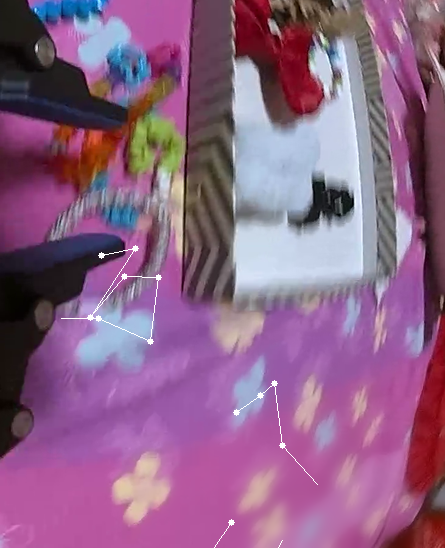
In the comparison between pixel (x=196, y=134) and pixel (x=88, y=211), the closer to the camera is pixel (x=88, y=211).
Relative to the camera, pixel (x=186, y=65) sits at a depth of 0.188 metres.
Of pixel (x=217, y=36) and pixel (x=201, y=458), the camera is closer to pixel (x=217, y=36).
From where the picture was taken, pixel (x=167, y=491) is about 0.192 metres away.
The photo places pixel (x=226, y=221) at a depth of 0.169 metres.
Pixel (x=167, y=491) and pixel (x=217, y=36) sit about 0.259 metres from each other.
